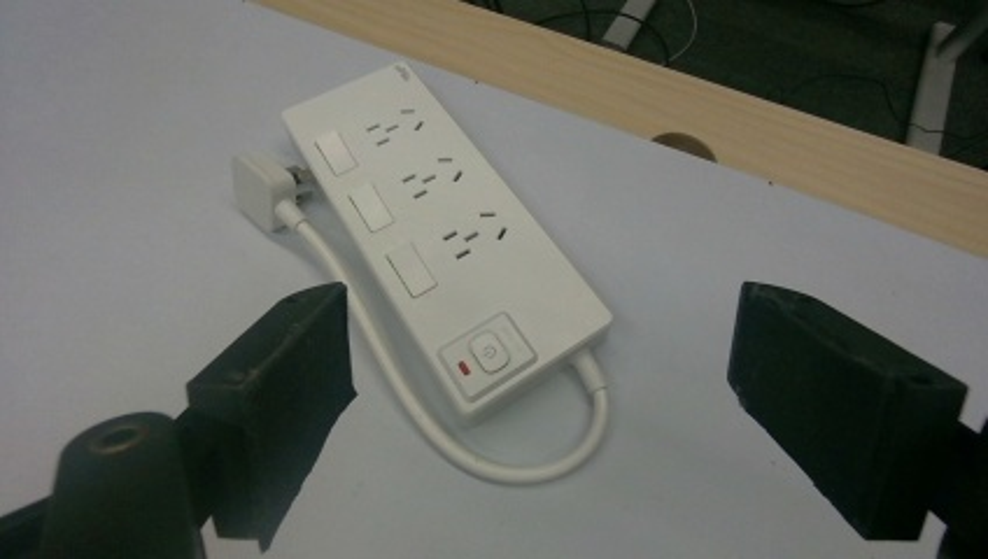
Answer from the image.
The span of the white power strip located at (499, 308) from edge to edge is 8.4 cm.
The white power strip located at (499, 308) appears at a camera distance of 24.2 cm.
